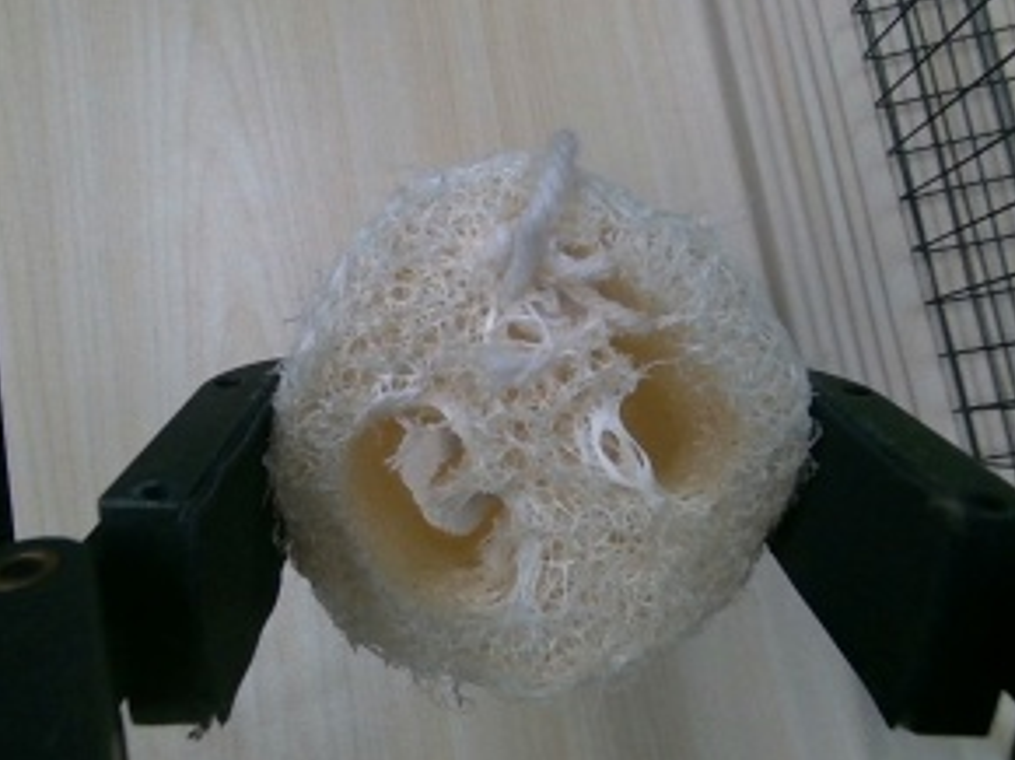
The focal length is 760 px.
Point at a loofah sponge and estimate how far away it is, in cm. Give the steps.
Location: (540, 446)
Edge pixels: (381, 656), (680, 220)
Apparent size = √((680 − 381)² + (656 − 220)²) = 529 px
Real size ≈ 5.4 cm
Depth = focal length × real size / apparent size = 760 × 5.4 / 529 = 7.8 cm
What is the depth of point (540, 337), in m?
0.072
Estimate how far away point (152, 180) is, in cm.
21.0
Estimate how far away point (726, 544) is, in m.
0.074
